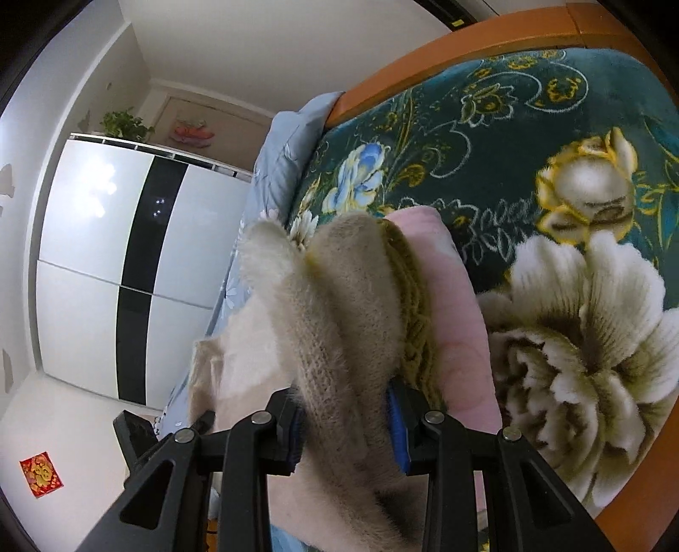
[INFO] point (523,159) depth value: 6.5 inches
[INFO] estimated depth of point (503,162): 7.3 inches
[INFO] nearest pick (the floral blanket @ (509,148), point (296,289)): Point (296,289)
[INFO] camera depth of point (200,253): 64.8 inches
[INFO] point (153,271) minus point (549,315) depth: 53.6 inches
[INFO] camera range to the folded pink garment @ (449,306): 6.6 inches
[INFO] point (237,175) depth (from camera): 64.6 inches
